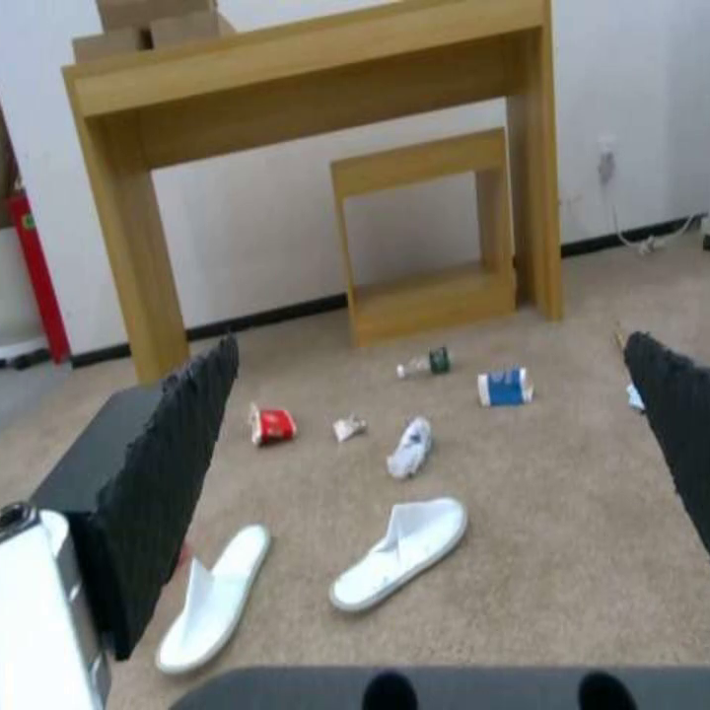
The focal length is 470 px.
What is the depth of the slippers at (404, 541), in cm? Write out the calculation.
True size ≈ 25.0 cm
Opposite edges: (329, 594), (461, 502)
Size in pixels = √((461 - 329)² + (594 - 502)²) = 161 px
Depth = focal length · true size / size in pixels = 470 · 25.0 / 161 = 73.0 cm
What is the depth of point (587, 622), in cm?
63.4
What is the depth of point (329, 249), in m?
2.038
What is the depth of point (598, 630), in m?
0.621
